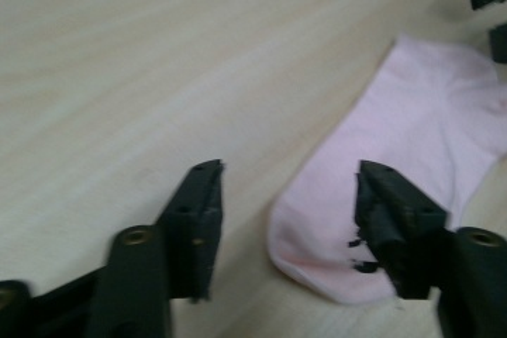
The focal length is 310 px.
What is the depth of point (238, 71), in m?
0.177
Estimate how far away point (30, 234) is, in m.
0.126
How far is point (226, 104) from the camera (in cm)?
16.7
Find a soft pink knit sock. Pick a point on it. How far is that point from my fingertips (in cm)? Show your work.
Where the fingertips would meet: at (290, 189), depth ≈ 11.4 cm
Soft pink knit sock: at (437, 120), depth ≈ 18.5 cm
Ahead = object depth - fingertip depth = 18.5 - 11.4 = 7.1 cm
Right of the fingertips ≈ 9.5 cm
Down from the fingertips ≈ -3.7 cm
Total distance = sqrt(ahead^2 + right^2 + down^2) = sqrt(7.1^2 + 9.5^2 + (-3.7)^2) = 12.4 cm
